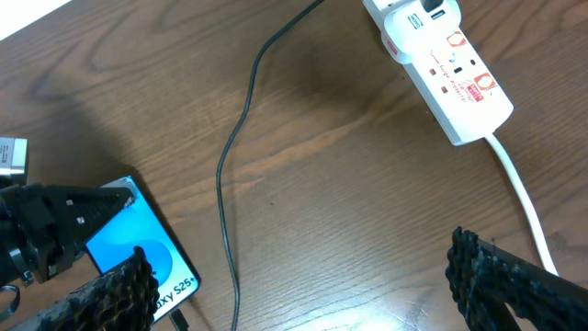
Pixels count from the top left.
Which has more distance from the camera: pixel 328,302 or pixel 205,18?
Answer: Pixel 205,18 is more distant.
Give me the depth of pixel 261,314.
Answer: The depth is 12.8 inches.
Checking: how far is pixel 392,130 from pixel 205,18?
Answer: Roughly 10.8 inches in a straight line.
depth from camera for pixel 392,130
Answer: That's 13.1 inches.
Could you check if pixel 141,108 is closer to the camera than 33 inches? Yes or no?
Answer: Yes.
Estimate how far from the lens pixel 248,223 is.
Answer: I'd say 13.4 inches.
